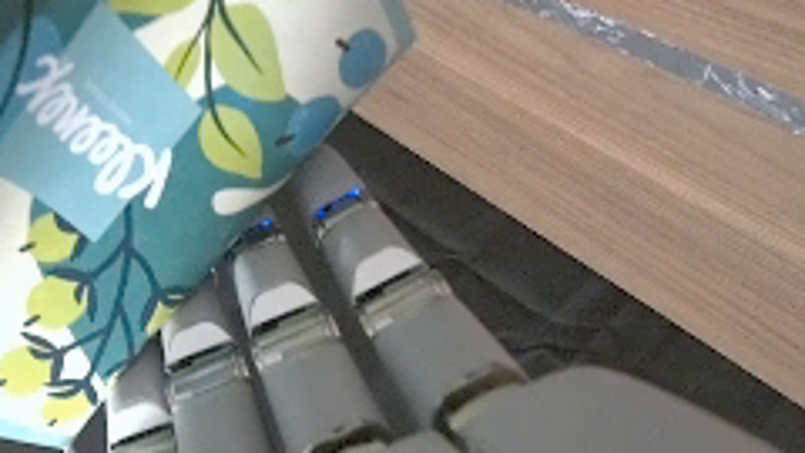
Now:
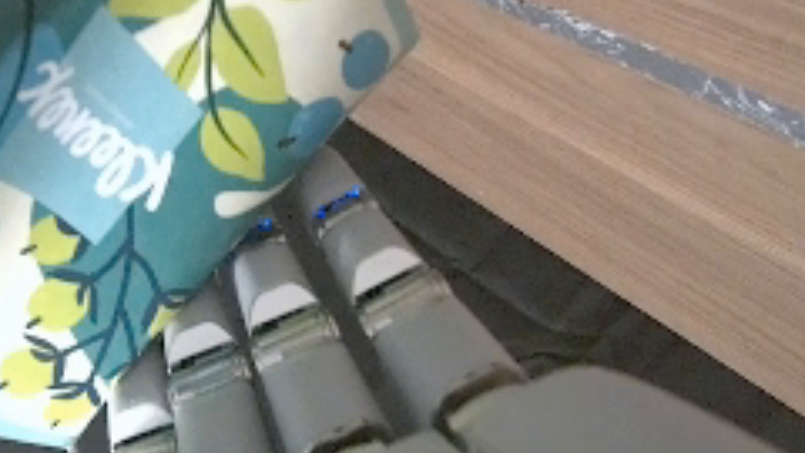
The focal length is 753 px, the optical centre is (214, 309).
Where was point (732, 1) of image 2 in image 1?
out of view
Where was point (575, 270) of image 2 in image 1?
[575, 261]
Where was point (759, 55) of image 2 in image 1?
[759, 41]
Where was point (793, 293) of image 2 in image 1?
[793, 284]
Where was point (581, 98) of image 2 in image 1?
[580, 87]
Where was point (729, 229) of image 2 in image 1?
[729, 219]
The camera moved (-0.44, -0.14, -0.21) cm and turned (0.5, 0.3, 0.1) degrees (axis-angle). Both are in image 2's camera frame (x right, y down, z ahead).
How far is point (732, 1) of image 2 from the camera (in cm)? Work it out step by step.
In image 1: out of view, so can't triangulate
Depth ≈ 27.1 cm
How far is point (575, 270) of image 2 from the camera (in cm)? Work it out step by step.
In image 1: (575, 261)
Lens distortion: small
Corrected for the turn = (575, 261) rotated by (-0.5, -0.3, -0.1) degrees = (570, 267)
Disparity in x = 570 - 575 = -5 px, too small to triangulate
Depth ≈ 55.6 cm
